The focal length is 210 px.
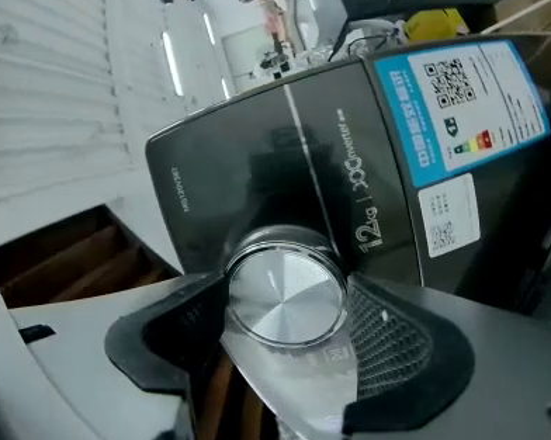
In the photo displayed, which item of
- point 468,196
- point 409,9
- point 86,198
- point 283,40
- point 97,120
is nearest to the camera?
point 468,196

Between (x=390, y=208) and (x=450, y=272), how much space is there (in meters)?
0.057

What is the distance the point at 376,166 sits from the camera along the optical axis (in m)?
0.091

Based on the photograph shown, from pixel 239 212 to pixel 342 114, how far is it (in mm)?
71

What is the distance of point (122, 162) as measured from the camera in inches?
80.93

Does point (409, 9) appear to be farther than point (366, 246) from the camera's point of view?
Yes

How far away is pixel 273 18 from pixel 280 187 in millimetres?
6558

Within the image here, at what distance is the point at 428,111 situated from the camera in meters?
0.078

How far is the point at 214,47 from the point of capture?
188.25 inches

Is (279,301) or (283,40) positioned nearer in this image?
(279,301)

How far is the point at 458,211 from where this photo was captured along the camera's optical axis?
0.292ft

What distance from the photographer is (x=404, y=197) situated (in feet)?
0.306

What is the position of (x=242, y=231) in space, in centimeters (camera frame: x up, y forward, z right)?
(-0.6, 11.4, -1.8)

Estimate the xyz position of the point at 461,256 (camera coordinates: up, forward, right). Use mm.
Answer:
(-25, 96, 101)

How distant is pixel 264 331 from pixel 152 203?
77.40 inches

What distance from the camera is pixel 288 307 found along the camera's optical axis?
0.109 m

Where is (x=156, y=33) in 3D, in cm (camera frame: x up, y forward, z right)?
(323.8, 259.7, -223.6)

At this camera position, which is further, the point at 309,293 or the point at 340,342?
the point at 340,342

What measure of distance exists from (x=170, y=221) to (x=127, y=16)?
4005 mm

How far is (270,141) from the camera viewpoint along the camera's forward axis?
0.319ft

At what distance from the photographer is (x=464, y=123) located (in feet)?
0.246

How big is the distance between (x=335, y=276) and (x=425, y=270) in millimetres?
61

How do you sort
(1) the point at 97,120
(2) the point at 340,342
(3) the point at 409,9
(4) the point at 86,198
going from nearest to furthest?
(2) the point at 340,342
(3) the point at 409,9
(4) the point at 86,198
(1) the point at 97,120
